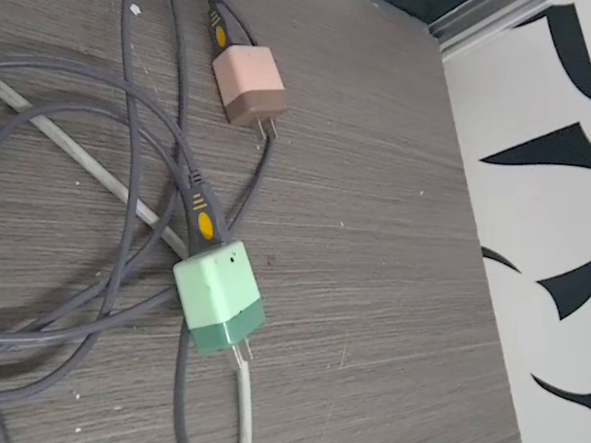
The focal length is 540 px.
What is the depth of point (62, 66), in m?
0.292
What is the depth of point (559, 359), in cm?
56.5
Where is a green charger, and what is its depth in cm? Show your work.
Location: (217, 294)
Edges: (182, 310), (257, 287)
Apparent size = √((257 - 182)² + (310 - 287)²) = 78 px
True size ≈ 4.2 cm
Depth = focal length · true size / apparent size = 540 · 4.2 / 78 = 29.1 cm
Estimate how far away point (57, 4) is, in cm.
31.0
